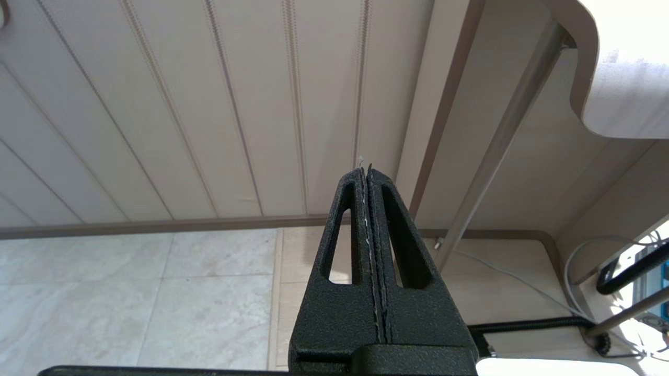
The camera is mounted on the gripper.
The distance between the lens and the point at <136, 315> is 87.0 cm.
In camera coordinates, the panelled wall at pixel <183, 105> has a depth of 69.3 cm.
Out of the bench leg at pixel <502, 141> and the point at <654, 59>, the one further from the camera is the bench leg at pixel <502, 141>.
